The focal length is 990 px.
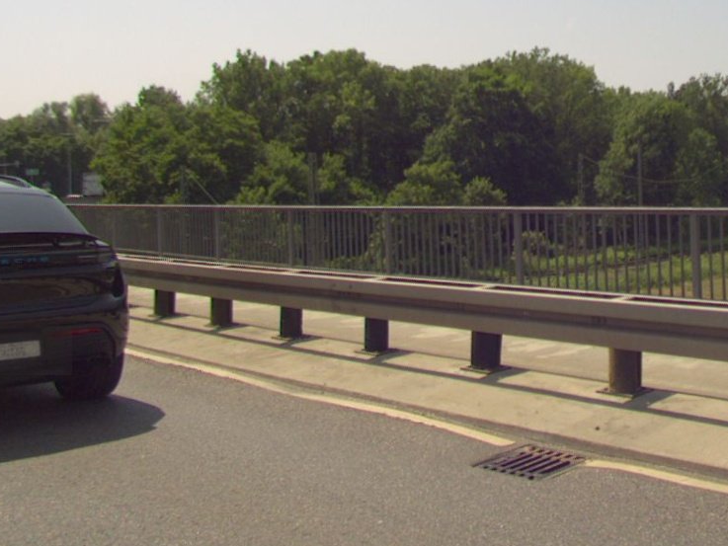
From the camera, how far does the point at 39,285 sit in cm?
574

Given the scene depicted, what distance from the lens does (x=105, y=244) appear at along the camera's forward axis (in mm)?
6018

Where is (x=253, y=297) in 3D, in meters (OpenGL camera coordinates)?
(-0.96, -0.20, -9.15)

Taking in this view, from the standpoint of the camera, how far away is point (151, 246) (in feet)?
20.5

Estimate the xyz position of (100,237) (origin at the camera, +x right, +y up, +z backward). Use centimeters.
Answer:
(-145, 21, -587)

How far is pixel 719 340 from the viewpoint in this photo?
5277 centimetres

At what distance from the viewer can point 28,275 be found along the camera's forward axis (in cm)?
561

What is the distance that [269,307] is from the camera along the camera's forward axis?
909cm

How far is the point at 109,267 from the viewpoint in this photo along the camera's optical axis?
5.99 meters

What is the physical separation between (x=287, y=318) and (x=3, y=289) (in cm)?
405

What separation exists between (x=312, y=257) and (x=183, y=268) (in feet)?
25.8

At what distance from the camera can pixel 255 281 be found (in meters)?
9.23

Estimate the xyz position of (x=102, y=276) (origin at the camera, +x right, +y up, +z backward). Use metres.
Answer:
(-1.45, -0.01, -5.94)

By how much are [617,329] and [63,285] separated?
5588 cm

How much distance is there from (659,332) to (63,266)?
54353mm

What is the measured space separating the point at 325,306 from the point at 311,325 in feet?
6.57

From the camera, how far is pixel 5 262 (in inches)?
222
